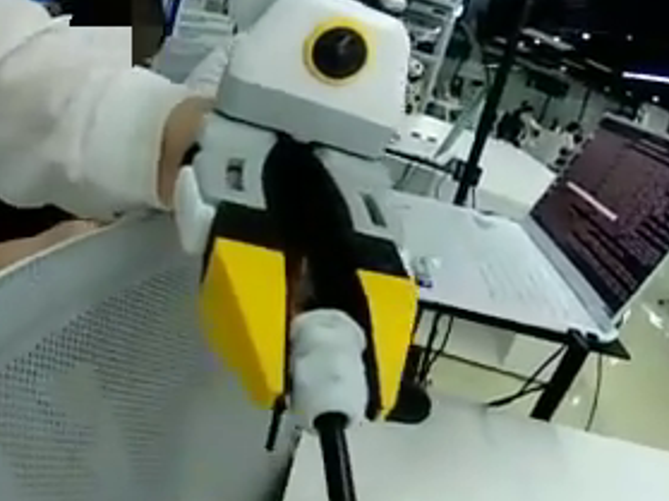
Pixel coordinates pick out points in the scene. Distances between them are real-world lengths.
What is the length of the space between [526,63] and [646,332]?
9.625 ft

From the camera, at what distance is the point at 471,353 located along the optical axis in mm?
2139

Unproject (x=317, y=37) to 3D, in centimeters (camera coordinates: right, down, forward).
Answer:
(-0.7, -8.5, 18.9)

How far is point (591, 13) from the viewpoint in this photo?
66.5 centimetres

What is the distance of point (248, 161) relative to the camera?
190 mm

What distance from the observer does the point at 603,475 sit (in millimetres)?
509

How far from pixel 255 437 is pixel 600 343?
0.382 metres

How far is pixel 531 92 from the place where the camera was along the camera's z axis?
468.1 cm

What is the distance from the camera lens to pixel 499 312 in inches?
19.88

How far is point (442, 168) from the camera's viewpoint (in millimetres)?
1441

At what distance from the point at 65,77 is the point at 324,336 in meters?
0.259

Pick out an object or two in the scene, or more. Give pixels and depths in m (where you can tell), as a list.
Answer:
- cable (336, 483)
- gland (317, 367): 0.125 m

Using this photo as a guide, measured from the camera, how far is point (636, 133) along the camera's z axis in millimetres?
626

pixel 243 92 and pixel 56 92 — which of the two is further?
pixel 56 92

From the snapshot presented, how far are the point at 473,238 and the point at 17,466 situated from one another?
620mm

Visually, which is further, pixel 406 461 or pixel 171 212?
pixel 406 461

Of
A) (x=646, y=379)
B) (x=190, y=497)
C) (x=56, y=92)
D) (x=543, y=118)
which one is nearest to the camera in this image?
(x=56, y=92)

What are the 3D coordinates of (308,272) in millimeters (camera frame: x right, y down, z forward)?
(-9, 8, 181)
